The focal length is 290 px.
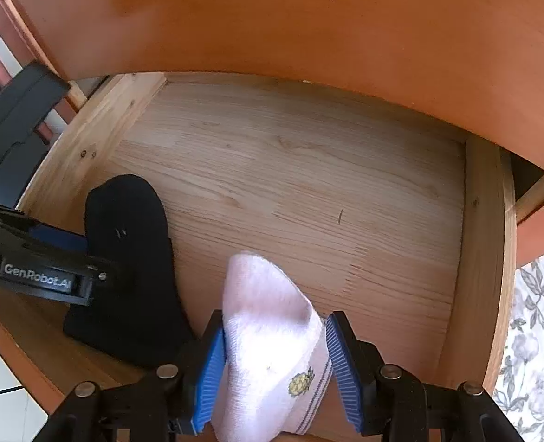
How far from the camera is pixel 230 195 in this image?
0.746 feet

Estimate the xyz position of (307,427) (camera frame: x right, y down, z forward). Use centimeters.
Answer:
(2.2, 12.9, 14.4)

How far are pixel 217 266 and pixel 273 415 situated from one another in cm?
11.2

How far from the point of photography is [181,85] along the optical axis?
299 mm

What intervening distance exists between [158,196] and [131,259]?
0.183 feet

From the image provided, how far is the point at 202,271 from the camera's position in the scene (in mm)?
202

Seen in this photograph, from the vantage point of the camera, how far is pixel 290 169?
23.1 centimetres

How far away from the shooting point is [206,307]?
19.0 centimetres

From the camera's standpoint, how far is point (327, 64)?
0.116 metres

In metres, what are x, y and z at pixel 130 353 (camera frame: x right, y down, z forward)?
(-0.102, 0.093, 0.170)

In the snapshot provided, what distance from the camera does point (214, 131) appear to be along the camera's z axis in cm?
26.0

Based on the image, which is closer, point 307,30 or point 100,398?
point 100,398

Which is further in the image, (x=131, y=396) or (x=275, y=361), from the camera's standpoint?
(x=275, y=361)

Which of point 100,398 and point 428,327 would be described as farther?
point 428,327

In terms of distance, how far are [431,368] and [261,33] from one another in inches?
8.78

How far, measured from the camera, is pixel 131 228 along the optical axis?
0.698ft

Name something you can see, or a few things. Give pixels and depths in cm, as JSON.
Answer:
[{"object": "white sock", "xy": [265, 347], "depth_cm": 11.7}, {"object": "dark navy sock", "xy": [131, 250], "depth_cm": 20.6}, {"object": "pale wooden drawer", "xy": [484, 264], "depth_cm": 14.1}]

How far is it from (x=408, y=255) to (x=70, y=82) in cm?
33.1
